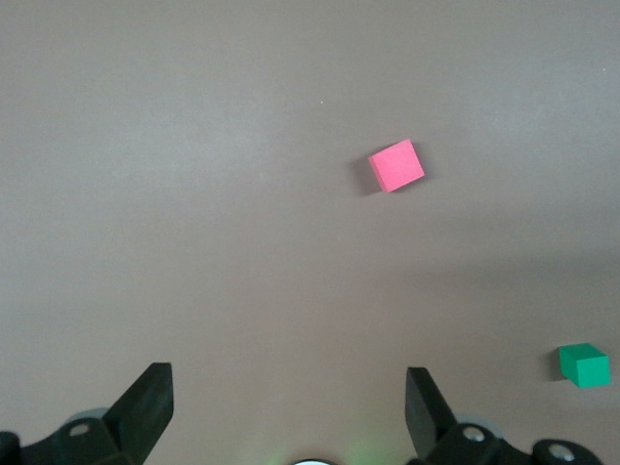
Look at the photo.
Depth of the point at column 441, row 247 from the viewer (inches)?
25.8 inches.
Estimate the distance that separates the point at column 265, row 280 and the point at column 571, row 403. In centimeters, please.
57.7 centimeters.
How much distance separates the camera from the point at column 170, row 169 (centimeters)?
66.2 centimeters.
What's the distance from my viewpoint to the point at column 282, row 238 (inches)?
26.3 inches.
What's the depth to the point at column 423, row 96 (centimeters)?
62.2 centimeters.
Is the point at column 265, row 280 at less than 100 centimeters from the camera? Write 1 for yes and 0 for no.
1
